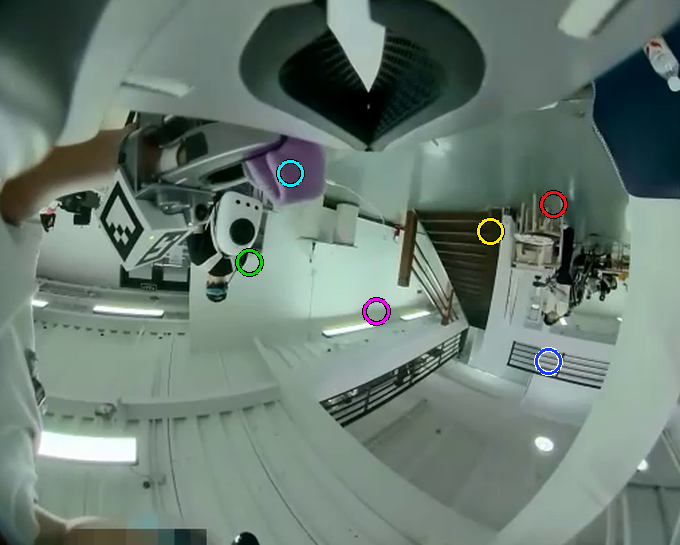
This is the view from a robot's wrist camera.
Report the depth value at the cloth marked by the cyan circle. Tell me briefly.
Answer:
Maybe 0.14 meters.
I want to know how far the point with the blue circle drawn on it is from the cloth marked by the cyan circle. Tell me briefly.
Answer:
It comes to 6.51 meters.
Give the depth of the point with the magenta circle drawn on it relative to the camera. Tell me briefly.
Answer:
The depth is 4.37 meters.
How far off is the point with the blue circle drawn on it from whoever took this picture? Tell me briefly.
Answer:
About 3.34 meters from the camera.
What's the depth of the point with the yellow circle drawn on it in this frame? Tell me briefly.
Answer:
It's 2.18 meters away.
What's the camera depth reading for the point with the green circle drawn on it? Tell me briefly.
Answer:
Somewhere near 2.93 meters.
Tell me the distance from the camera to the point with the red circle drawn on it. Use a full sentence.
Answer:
The camera is 1.34 meters from the point with the red circle drawn on it.
